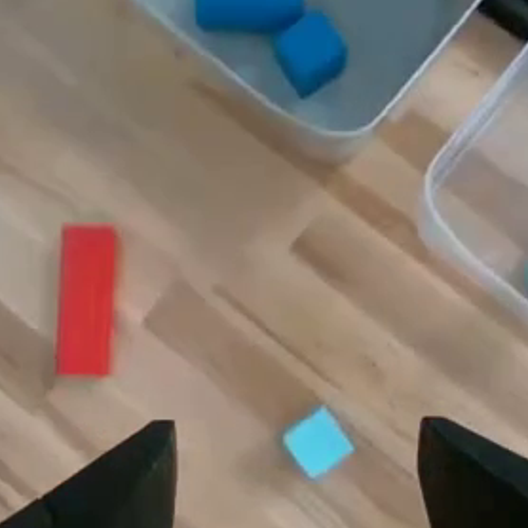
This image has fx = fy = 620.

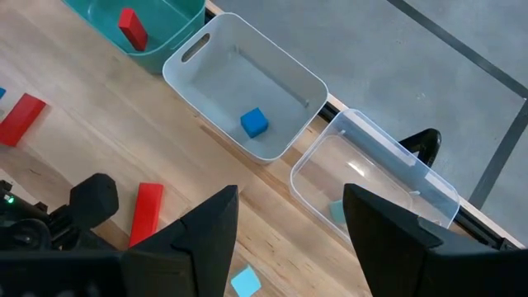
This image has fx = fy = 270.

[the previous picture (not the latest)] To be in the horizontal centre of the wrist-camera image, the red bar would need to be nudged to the right.
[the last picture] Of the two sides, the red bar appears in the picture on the left.
